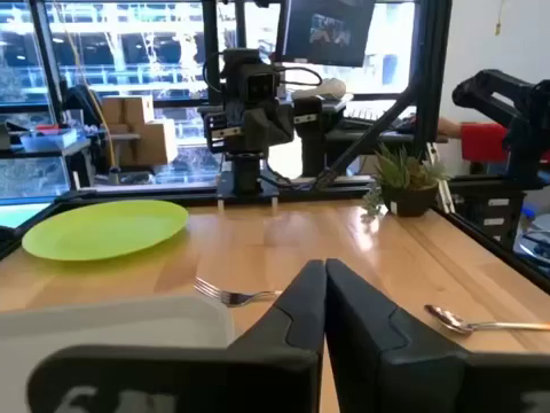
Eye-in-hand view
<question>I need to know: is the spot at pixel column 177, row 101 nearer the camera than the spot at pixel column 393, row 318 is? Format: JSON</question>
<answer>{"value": false}</answer>
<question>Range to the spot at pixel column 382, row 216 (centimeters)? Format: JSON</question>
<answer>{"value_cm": 69}</answer>
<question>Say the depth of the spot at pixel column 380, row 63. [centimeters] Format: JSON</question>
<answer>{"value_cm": 323}</answer>
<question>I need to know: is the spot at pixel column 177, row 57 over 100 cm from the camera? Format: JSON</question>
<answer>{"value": true}</answer>
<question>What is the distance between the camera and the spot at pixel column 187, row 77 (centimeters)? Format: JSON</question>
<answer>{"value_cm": 307}</answer>
